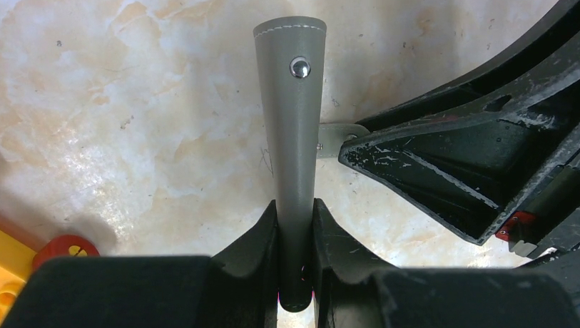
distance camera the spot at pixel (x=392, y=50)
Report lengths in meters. 0.181 m.
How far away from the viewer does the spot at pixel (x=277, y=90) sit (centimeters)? It's roughly 9.9 cm from the lens.
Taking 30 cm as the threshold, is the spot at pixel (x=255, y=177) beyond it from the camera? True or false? false
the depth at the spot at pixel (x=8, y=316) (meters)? 0.031 m.
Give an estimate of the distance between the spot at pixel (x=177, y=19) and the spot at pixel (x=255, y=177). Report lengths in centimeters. Estimated: 9.2 cm.
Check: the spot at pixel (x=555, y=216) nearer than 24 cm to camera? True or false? true
